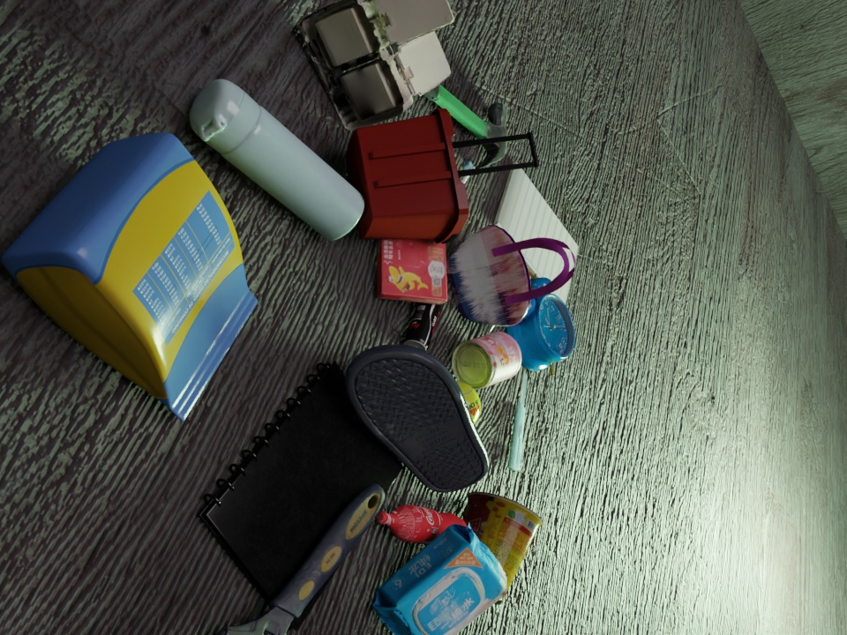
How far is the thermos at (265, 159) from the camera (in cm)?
85.8
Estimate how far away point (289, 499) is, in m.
0.83
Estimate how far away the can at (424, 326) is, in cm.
102.4
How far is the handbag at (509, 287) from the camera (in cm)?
108.3
